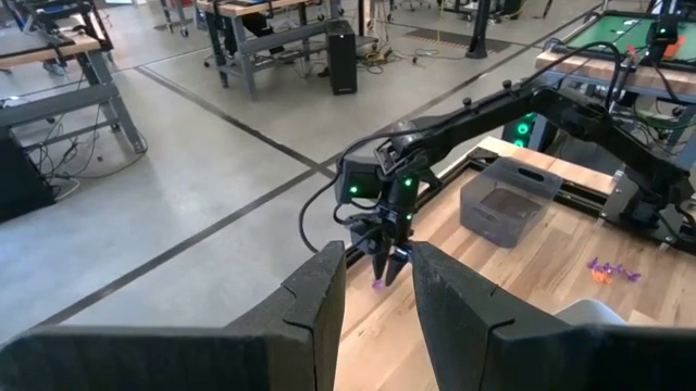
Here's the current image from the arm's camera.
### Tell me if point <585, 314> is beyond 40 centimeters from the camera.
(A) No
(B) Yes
(B) Yes

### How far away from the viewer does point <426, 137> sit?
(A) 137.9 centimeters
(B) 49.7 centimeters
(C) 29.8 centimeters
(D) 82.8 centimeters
(B) 49.7 centimeters

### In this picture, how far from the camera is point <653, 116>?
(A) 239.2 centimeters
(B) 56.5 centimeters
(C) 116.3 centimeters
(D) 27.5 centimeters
(A) 239.2 centimeters

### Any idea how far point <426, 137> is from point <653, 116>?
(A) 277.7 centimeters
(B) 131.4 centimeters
(A) 277.7 centimeters

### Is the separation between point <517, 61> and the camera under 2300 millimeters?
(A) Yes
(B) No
(B) No

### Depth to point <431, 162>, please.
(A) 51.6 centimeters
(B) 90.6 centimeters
(A) 51.6 centimeters

